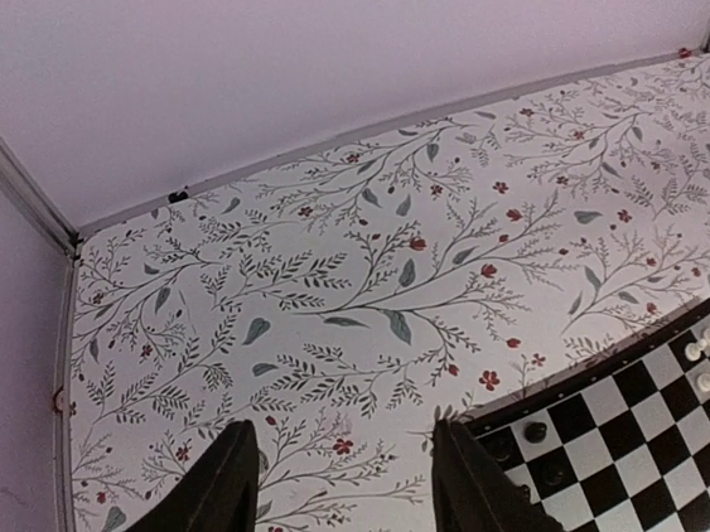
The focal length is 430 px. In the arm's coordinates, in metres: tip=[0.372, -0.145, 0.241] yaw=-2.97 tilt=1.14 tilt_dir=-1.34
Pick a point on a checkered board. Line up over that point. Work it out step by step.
Checkered board: at (641, 450)
Where the gripper would land: (390, 496)
Offset right in the image ≈ 0.193 m
Offset up in the image ≈ 0.001 m
Image right, in the arm's axes = (cos(yaw), sin(yaw)) = (cos(-2.97), sin(-2.97)) = (-0.985, -0.171)
Image up, in the arm's axes = (-sin(yaw), cos(yaw)) = (0.171, -0.985)
Move = offset right × image right + offset up × image up = 0.193 × (-0.985, -0.171) + 0.001 × (0.171, -0.985) = (-0.190, -0.034) m
Goal = tip + move = (0.372, -0.145) + (-0.190, -0.034) = (0.182, -0.179) m
Distance to move = √((-0.190)² + (-0.034)²) = 0.193 m
Lined up to begin with (within 0.02 m)? 0.193 ≥ 0.02, so no
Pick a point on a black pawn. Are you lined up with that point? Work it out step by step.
Black pawn: at (537, 430)
Where the gripper would land: (390, 496)
Offset right in the image ≈ 0.112 m
Offset up in the image ≈ 0.035 m
Image right, in the arm's axes = (cos(yaw), sin(yaw)) = (cos(-2.97), sin(-2.97)) = (-0.985, -0.171)
Image up, in the arm's axes = (-sin(yaw), cos(yaw)) = (0.171, -0.985)
Move = offset right × image right + offset up × image up = 0.112 × (-0.985, -0.171) + 0.035 × (0.171, -0.985) = (-0.104, -0.054) m
Goal = tip + move = (0.372, -0.145) + (-0.104, -0.054) = (0.268, -0.199) m
Distance to move = √((-0.104)² + (-0.054)²) = 0.117 m
Lined up (within 0.02 m)? 0.117 ≥ 0.02, so no
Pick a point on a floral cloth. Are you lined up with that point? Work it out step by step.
Floral cloth: at (368, 289)
Where the gripper would land: (390, 496)
Offset right in the image ≈ -0.011 m
Offset up in the image ≈ 0.185 m
Image right, in the arm's axes = (cos(yaw), sin(yaw)) = (cos(-2.97), sin(-2.97)) = (-0.985, -0.171)
Image up, in the arm's axes = (-sin(yaw), cos(yaw)) = (0.171, -0.985)
Move = offset right × image right + offset up × image up = -0.011 × (-0.985, -0.171) + 0.185 × (0.171, -0.985) = (0.042, -0.180) m
Goal = tip + move = (0.372, -0.145) + (0.042, -0.180) = (0.414, -0.325) m
Distance to move = √(0.042² + (-0.180)²) = 0.185 m
Lined up (within 0.02 m)? 0.185 ≥ 0.02, so no
